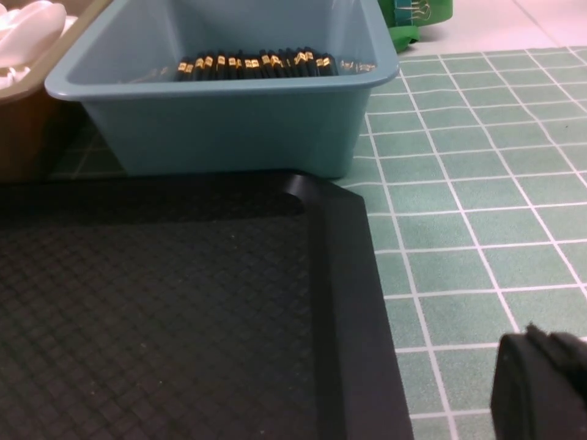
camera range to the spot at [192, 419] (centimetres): 26
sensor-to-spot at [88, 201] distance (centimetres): 41
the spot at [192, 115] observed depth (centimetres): 37
